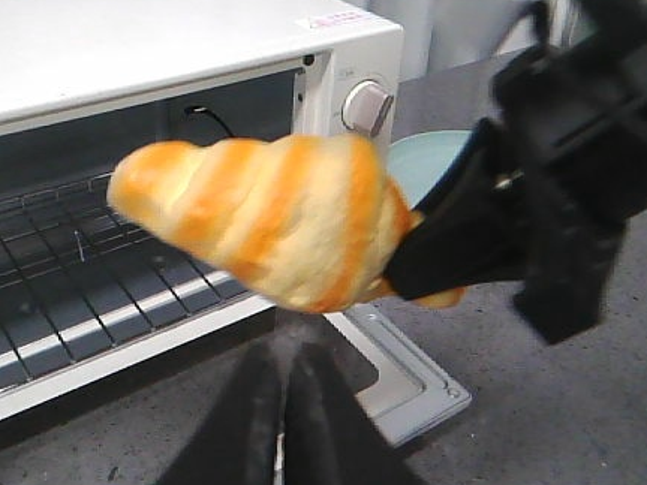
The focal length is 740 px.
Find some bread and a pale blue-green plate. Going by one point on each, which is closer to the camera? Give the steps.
Bread: pixel (301, 216), depth: about 27.5 cm
Pale blue-green plate: pixel (417, 160), depth: about 72.3 cm
Comparison: 27.5 < 72.3
Answer: bread
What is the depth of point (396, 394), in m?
0.433
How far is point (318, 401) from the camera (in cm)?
9.1
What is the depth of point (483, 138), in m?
0.266
